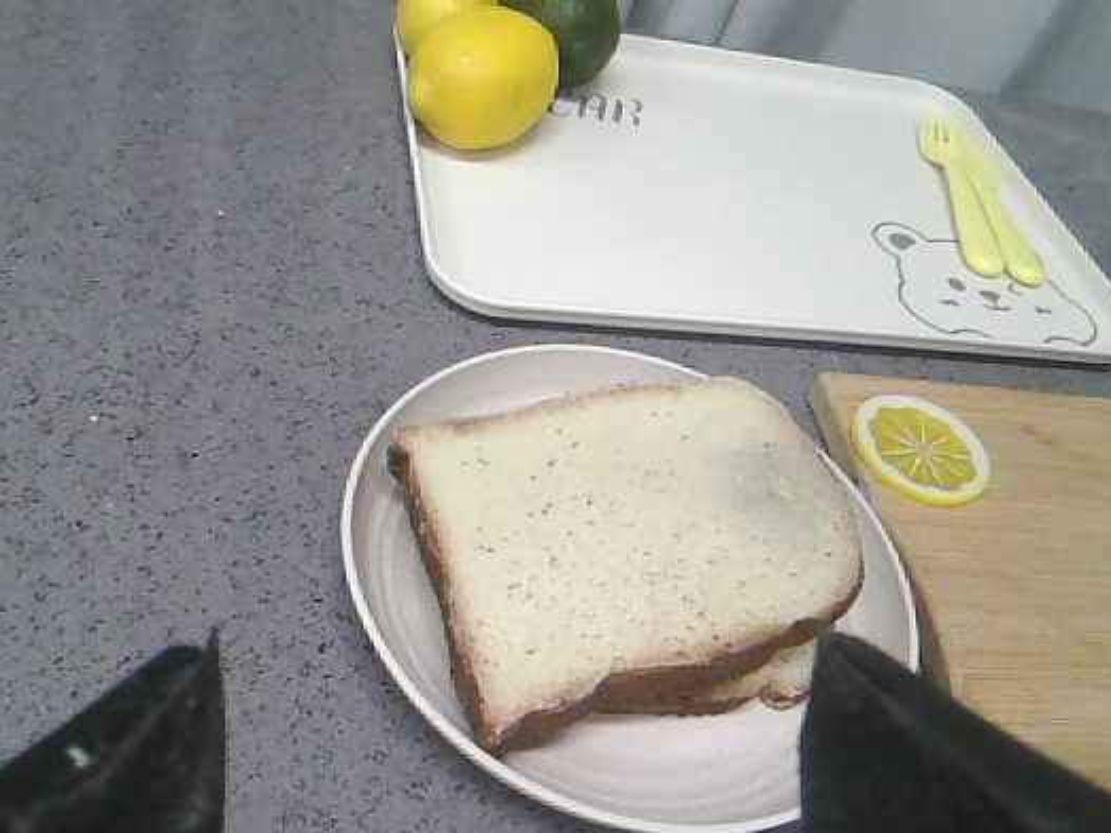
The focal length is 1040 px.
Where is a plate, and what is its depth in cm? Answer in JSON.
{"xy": [642, 774], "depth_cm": 32.2}
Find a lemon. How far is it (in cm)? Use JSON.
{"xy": [916, 445], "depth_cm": 43.3}
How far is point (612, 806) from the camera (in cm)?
30.3
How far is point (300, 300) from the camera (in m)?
0.436
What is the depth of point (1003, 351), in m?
0.518
